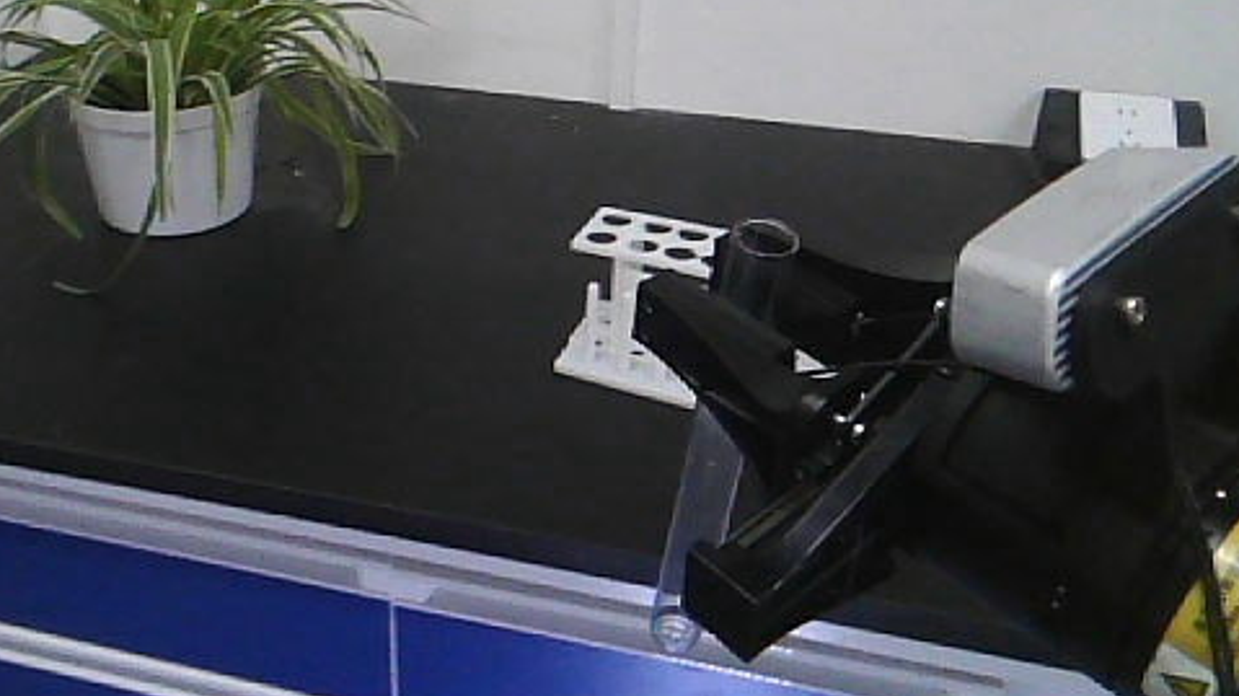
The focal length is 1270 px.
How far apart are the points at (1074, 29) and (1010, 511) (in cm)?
113.7
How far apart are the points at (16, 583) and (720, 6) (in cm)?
86.7
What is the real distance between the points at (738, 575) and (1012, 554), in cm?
6.2
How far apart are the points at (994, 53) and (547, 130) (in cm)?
46.4
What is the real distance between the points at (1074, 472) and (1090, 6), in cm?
112.5
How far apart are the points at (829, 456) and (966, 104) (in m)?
1.127
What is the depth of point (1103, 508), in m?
0.258
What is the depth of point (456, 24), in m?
1.419
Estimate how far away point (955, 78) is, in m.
1.319
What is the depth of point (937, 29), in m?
1.305
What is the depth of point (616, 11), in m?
1.352
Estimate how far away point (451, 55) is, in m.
1.434
